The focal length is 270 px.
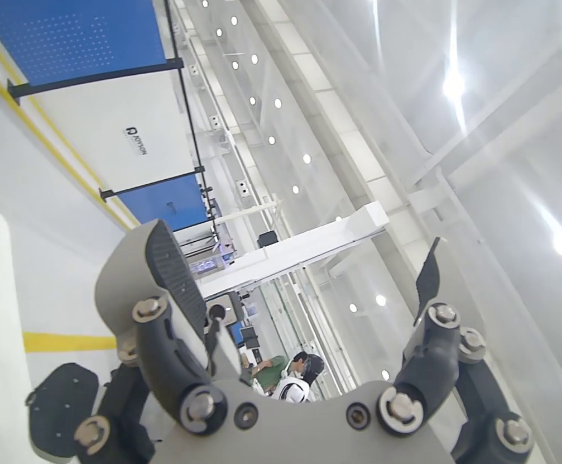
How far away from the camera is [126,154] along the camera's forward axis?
268.2 centimetres

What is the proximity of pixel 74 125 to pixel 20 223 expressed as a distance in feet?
3.409

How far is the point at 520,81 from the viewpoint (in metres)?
4.512

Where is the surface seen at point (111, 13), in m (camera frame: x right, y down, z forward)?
(-1.041, -1.335, 1.604)

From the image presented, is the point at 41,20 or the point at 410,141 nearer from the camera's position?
the point at 41,20

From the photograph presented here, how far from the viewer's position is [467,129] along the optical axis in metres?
5.826

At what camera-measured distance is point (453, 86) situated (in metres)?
5.840

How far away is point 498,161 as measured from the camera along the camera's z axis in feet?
17.518

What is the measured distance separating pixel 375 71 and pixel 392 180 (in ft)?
10.644

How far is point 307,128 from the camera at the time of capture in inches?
343.59

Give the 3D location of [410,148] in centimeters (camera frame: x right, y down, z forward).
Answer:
(378.7, -245.7, 743.7)

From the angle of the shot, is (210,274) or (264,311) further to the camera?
(264,311)

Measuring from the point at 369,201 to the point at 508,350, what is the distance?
5.371 metres

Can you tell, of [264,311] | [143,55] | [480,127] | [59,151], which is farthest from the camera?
[264,311]

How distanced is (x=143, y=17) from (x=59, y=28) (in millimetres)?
491

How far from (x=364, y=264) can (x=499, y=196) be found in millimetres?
4209

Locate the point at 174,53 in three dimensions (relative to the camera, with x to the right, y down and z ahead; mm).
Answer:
(-791, -1321, 1971)

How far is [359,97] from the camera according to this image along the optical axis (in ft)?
25.582

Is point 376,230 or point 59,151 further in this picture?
point 376,230

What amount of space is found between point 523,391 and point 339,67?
10431 millimetres

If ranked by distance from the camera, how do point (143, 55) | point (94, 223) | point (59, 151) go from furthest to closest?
point (94, 223) > point (59, 151) > point (143, 55)

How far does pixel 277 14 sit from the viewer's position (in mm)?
8554

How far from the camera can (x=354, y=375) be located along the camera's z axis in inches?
343.36
